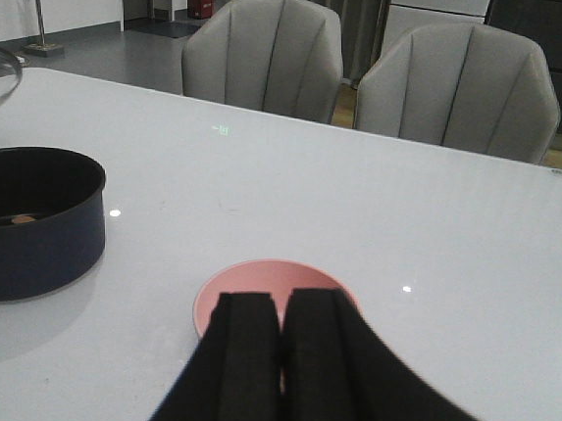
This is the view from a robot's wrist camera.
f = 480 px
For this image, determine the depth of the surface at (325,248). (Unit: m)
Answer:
0.576 m
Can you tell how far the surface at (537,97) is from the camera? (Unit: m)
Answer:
1.126 m
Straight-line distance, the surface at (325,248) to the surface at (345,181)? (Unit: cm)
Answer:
19.2 cm
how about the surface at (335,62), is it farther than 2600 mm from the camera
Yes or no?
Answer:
no
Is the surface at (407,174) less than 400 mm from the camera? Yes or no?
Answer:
no
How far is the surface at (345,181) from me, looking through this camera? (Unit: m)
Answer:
0.739 m
